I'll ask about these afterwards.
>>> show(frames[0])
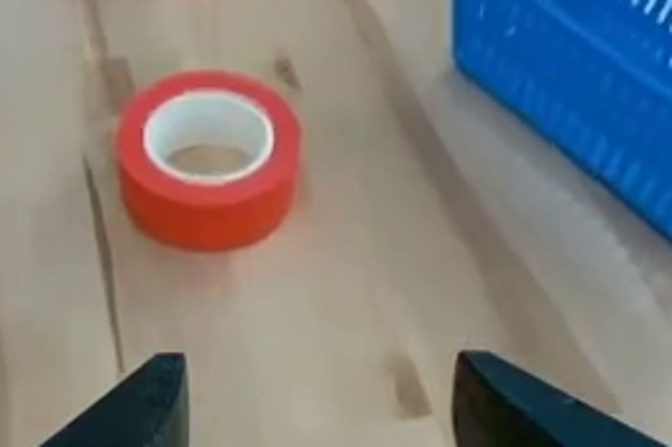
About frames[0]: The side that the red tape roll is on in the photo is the left.
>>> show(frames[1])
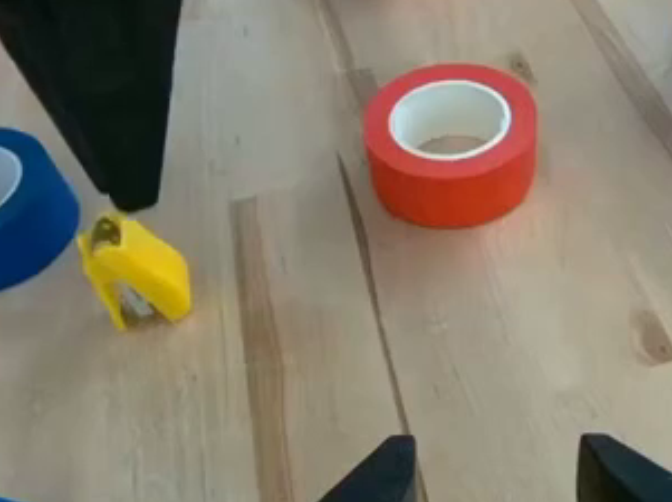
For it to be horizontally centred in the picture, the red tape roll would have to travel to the left.
